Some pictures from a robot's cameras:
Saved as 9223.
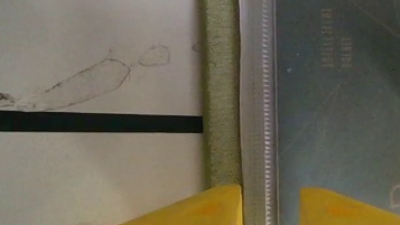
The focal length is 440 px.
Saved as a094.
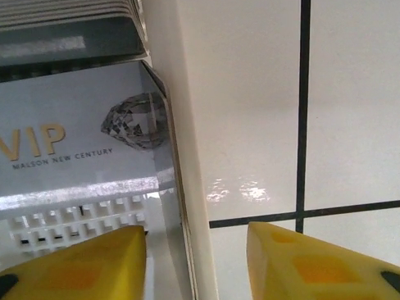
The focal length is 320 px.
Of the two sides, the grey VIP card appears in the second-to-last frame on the right.
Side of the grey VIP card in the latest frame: left.
